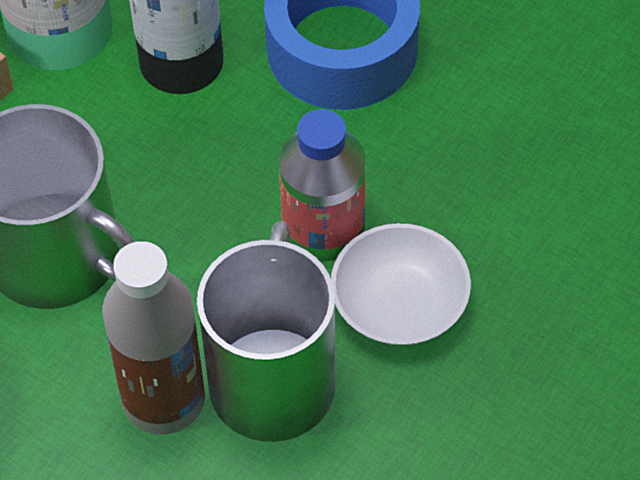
1. the depth at point (411, 399)?
(1) 2.80 m
(2) 1.28 m
(3) 13.40 m
(4) 6.12 m
(2)
2. Distance, the bottle near (322, 185) to the bowl near (400, 284)?
(1) 0.05 m
(2) 0.10 m
(2)
3. Give me the depth of point (22, 316).
(1) 0.76 m
(2) 3.94 m
(3) 2.28 m
(4) 1.31 m
(4)
4. From this vantage point, how far off is the bottle near (322, 185)?
(1) 0.69 m
(2) 1.26 m
(2)
5. What's the depth of the bowl near (400, 284) in this frame?
(1) 0.86 m
(2) 1.32 m
(3) 2.03 m
(2)
6. Is the mug near (45, 186) more distant from the camera than 2 m?
(1) No
(2) Yes
(1)
7. distance from camera to point (520, 262)?
(1) 4.94 m
(2) 2.56 m
(3) 1.33 m
(4) 0.69 m
(3)
